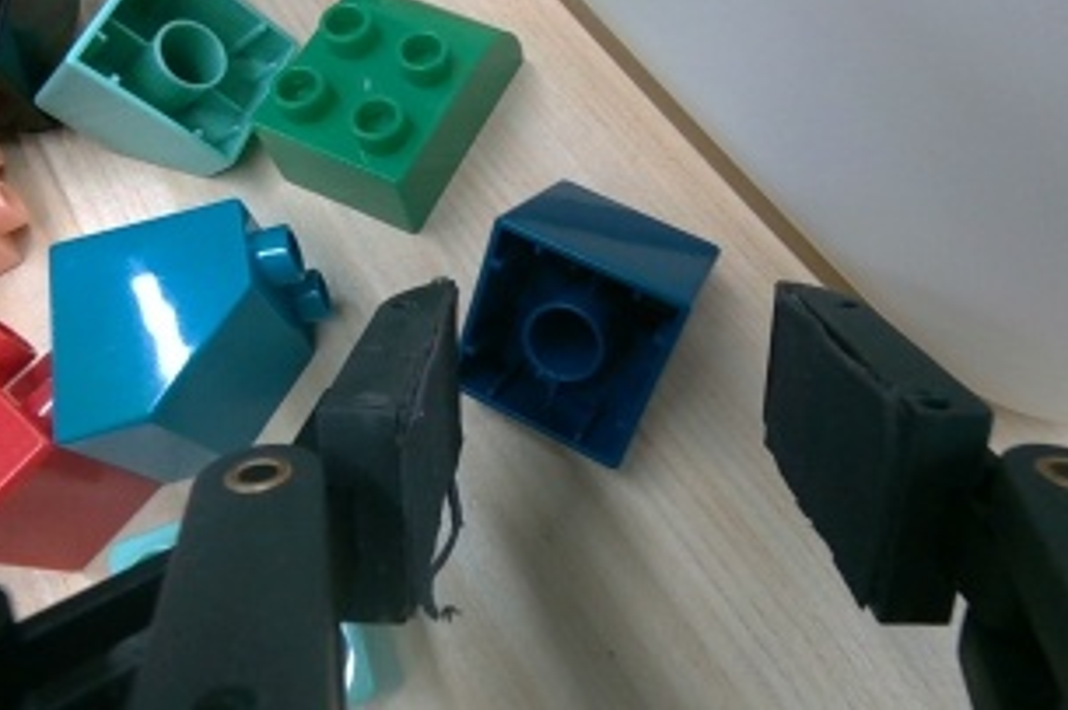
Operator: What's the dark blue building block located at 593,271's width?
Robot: Around 30 millimetres, I'd say.
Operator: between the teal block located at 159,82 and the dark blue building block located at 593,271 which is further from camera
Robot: The teal block is the farther one.
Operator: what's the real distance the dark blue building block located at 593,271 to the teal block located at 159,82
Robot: About 92 millimetres.
